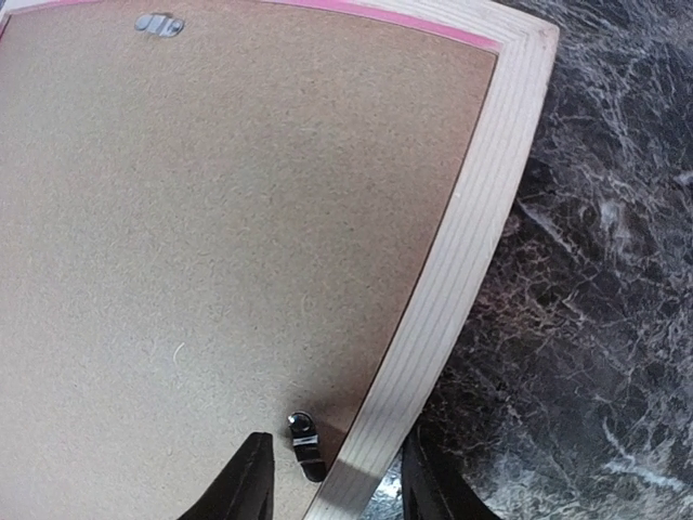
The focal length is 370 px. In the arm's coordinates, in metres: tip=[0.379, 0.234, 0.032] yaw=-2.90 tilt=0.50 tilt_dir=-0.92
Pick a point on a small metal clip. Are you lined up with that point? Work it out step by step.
Small metal clip: pixel (159, 24)
Going straight down, the gripper lands at: (341, 442)
Offset right in the picture ≈ -0.071 m
Offset up in the picture ≈ 0.144 m
Picture right, in the arm's axes = (cos(yaw), sin(yaw)) = (cos(-2.90), sin(-2.90)) = (-0.971, -0.239)
Picture up, in the arm's axes = (-sin(yaw), cos(yaw)) = (0.239, -0.971)
Move = offset right · picture right + offset up · picture up = -0.071 · (-0.971, -0.239) + 0.144 · (0.239, -0.971) = (0.103, -0.123) m
Goal = tip + move = (0.379, 0.234) + (0.103, -0.123) = (0.482, 0.111) m
Length of the move = √(0.103² + (-0.123)²) = 0.160 m
Lined up (within 0.02 m)? 0.160 ≥ 0.02, so no
